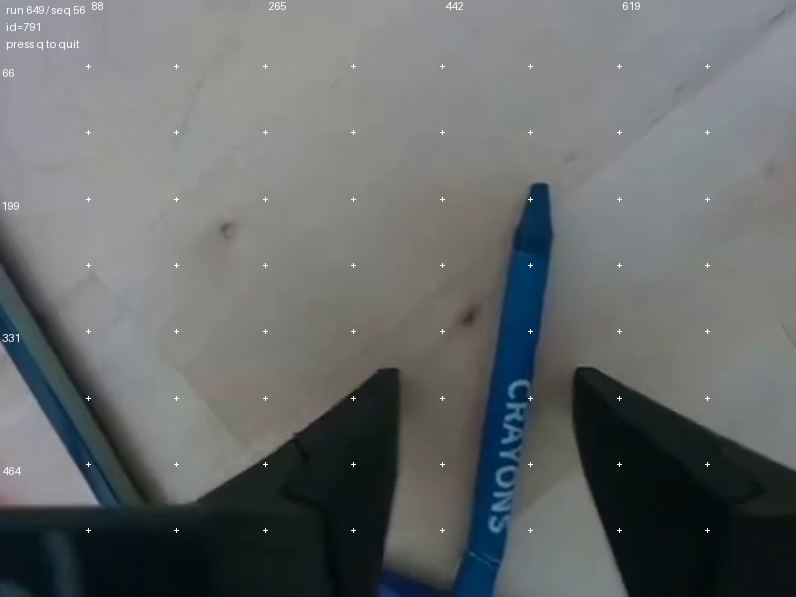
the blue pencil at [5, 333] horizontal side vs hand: left
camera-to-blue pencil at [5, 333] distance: 4 inches
